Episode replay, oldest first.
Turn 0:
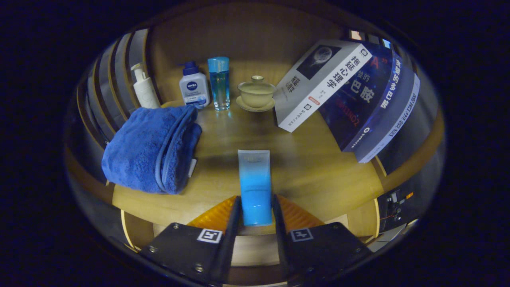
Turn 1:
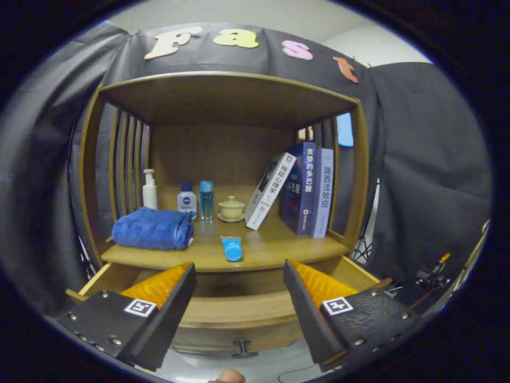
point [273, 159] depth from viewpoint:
60 centimetres
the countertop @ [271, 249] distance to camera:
34 centimetres
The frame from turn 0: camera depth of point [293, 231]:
6 centimetres
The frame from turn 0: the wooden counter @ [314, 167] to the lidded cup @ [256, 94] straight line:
18 centimetres
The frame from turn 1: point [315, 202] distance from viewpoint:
41 centimetres
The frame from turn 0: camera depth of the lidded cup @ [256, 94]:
22 centimetres
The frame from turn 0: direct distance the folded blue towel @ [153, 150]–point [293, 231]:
17 centimetres
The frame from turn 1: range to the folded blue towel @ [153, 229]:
29 centimetres
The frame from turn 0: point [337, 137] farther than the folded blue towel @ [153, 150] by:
11 centimetres
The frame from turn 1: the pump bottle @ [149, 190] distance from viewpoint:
44 centimetres
